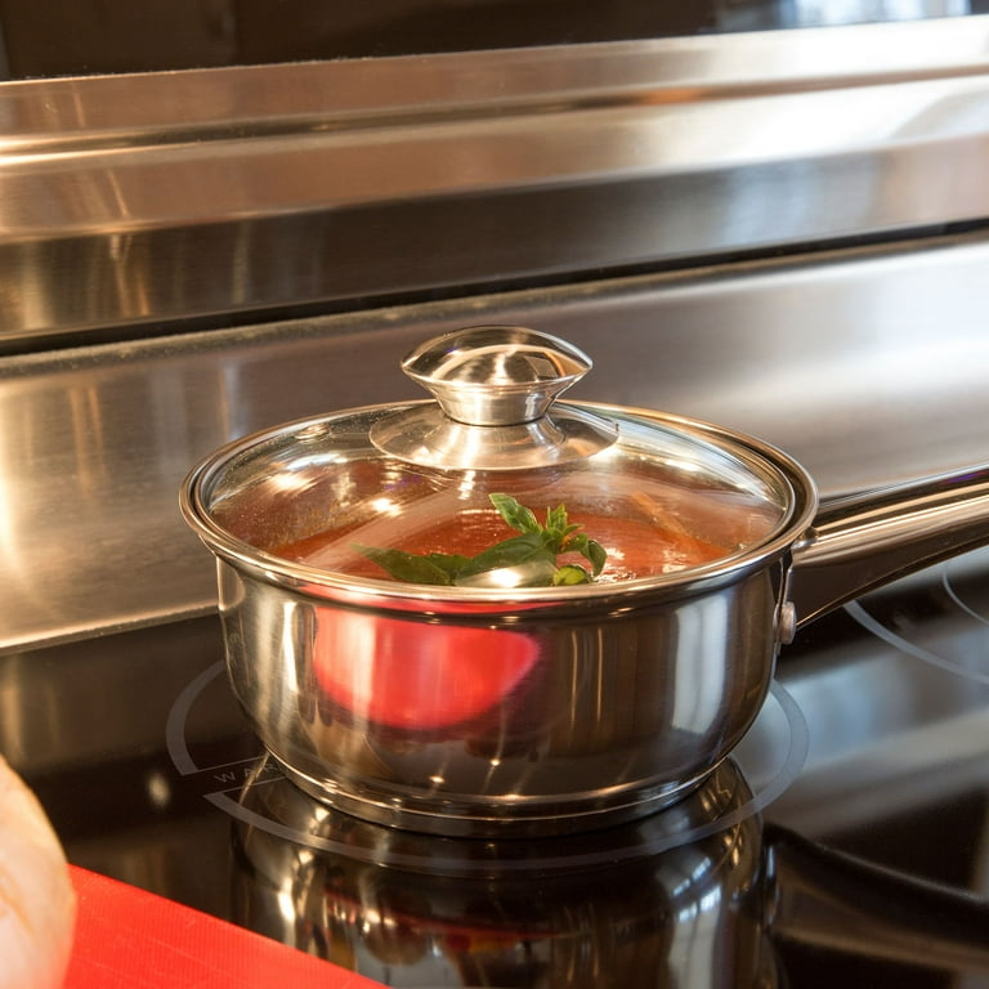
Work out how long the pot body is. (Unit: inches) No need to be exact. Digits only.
5
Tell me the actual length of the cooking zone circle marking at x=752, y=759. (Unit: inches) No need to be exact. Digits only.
7
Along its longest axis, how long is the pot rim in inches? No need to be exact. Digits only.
6
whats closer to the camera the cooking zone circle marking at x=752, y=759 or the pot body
pot body
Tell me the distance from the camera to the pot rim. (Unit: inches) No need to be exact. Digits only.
20
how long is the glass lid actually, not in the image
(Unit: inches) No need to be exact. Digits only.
7
